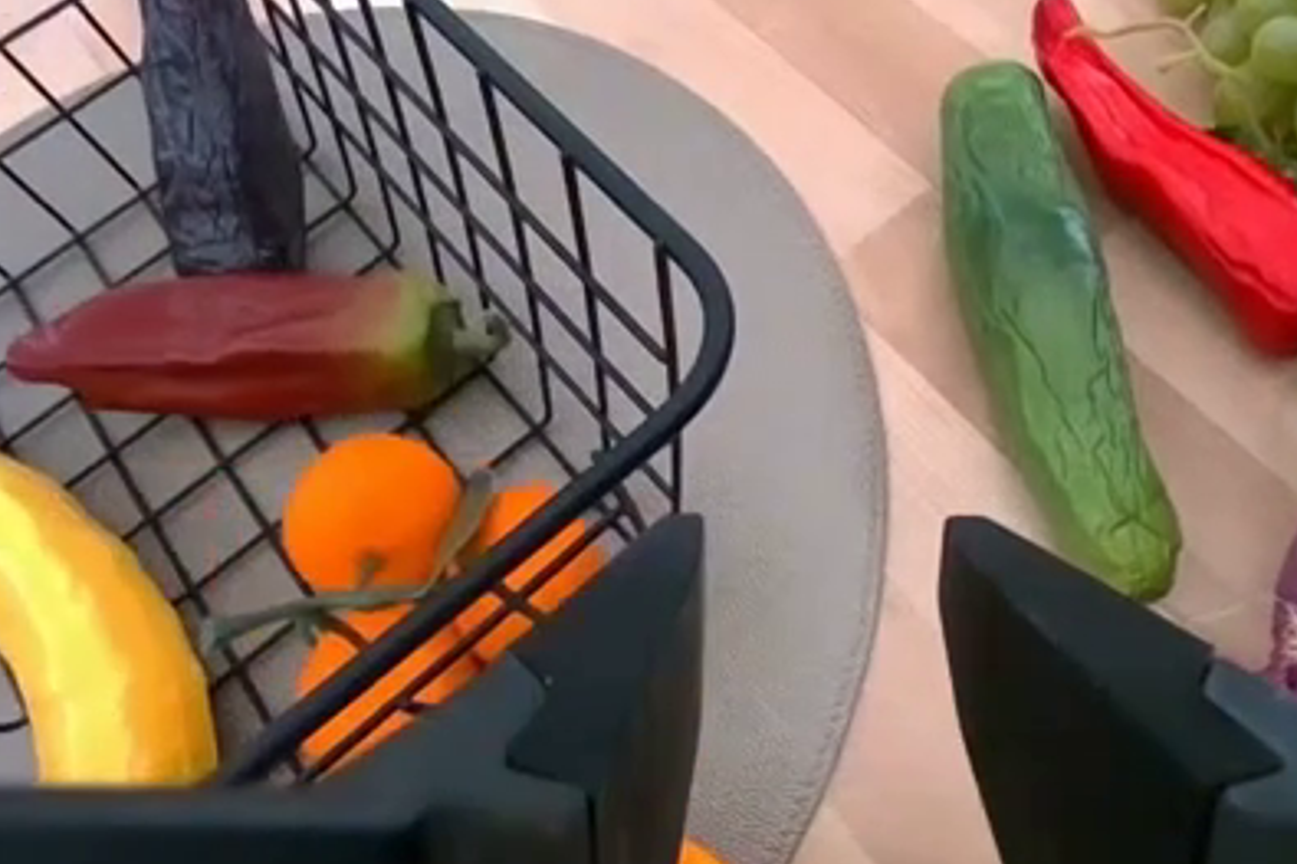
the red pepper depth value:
283 mm
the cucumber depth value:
266 mm
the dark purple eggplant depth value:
290 mm
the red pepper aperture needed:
40 mm
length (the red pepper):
134 mm
